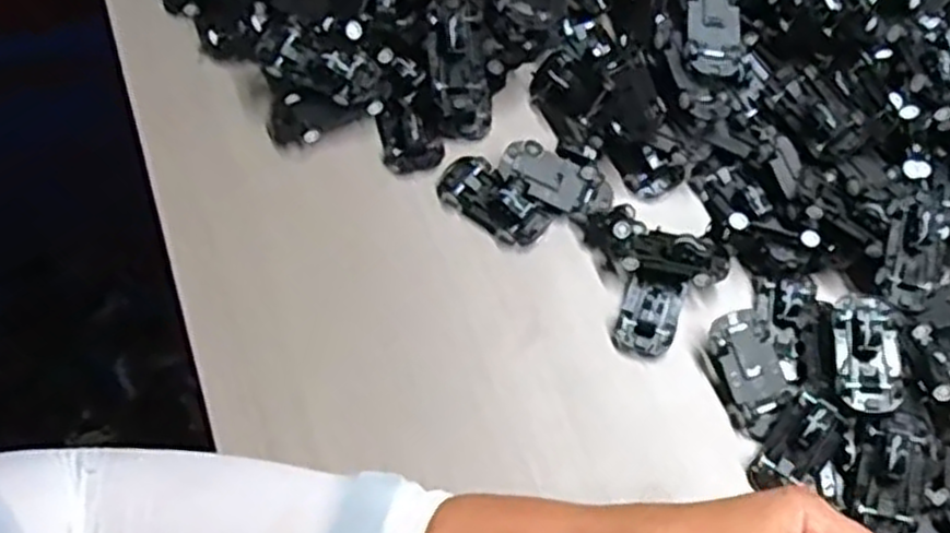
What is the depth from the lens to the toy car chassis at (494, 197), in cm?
47.0
